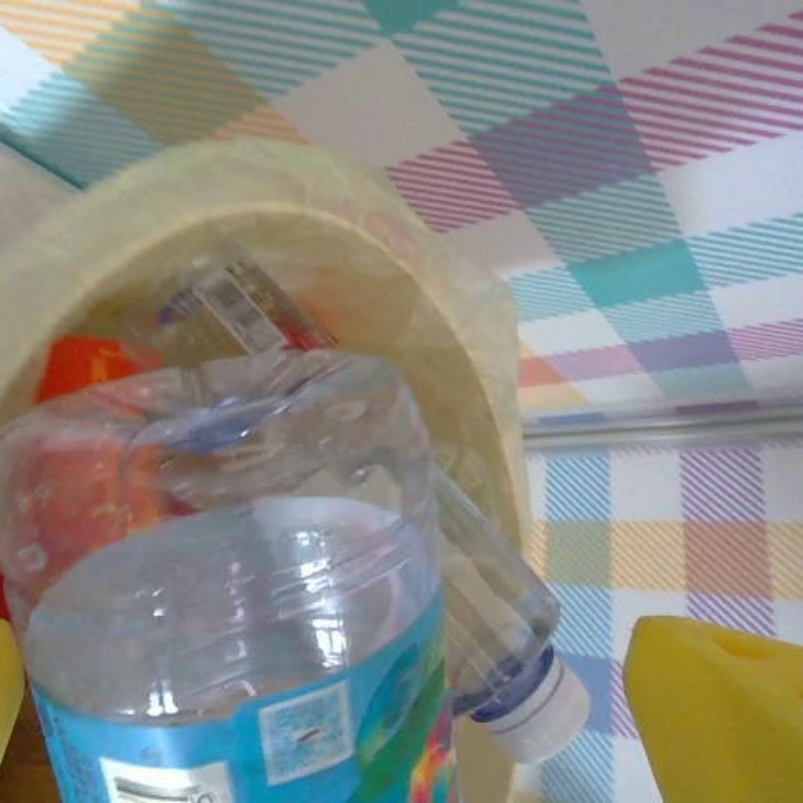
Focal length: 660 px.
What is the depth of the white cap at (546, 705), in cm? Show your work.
Real span ≈ 3.0 cm
Edge pixels: (500, 746), (577, 680)
Span in pixels = √((577 - 500)² + (746 - 680)²) = 101 px
Depth = focal length × real span / span in pixels = 660 × 3.0 / 101 = 19.6 cm
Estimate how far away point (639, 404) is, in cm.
82.6
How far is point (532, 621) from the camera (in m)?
0.190
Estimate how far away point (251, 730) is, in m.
0.092
